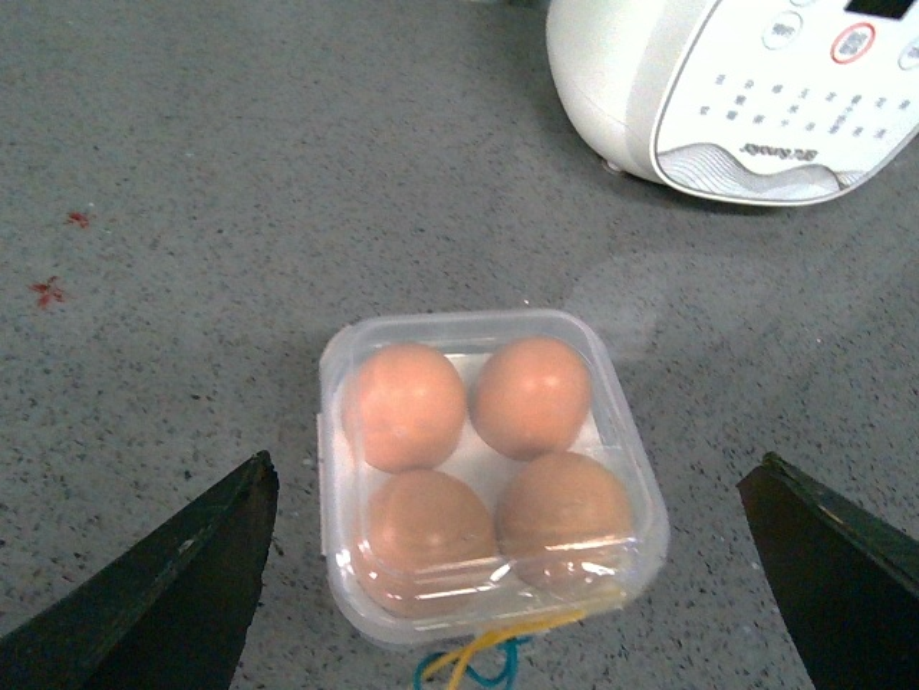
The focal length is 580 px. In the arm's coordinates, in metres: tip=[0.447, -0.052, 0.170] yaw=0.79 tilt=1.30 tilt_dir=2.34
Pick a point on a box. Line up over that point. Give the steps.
Box: at (407, 603)
Going straight down, the gripper lands at: (458, 621)
Error right in the image ~ -0.014 m
Error up in the image ~ 0.003 m
Image right, in the arm's axes = (cos(yaw), sin(yaw)) = (cos(0.79), sin(0.79)) = (0.704, 0.710)
Image up, in the arm's axes = (-sin(yaw), cos(yaw)) = (-0.710, 0.704)
Move = error right * image right + error up * image up = -0.014 * (0.704, 0.710) + 0.003 * (-0.710, 0.704) = (-0.012, -0.008) m
New position = tip + move = (0.447, -0.052) + (-0.012, -0.008) = (0.435, -0.060) m
Length of the move = sqrt((-0.012)**2 + (-0.008)**2) = 0.014 m
Lined up before moving (within 0.02 m)? 0.014 < 0.02, so yes
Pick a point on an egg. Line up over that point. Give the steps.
Egg: at (404, 413)
Going straight down, the gripper lands at: (458, 621)
Error right in the image ~ -0.020 m
Error up in the image ~ 0.051 m
Image right, in the arm's axes = (cos(yaw), sin(yaw)) = (cos(0.79), sin(0.79)) = (0.704, 0.710)
Image up, in the arm's axes = (-sin(yaw), cos(yaw)) = (-0.710, 0.704)
Move = error right * image right + error up * image up = -0.020 * (0.704, 0.710) + 0.051 * (-0.710, 0.704) = (-0.050, 0.022) m
New position = tip + move = (0.447, -0.052) + (-0.050, 0.022) = (0.397, -0.030) m
Length of the move = sqrt((-0.050)**2 + 0.022**2) = 0.055 m
Lined up before moving (within 0.02 m)? 0.055 >= 0.02, so no
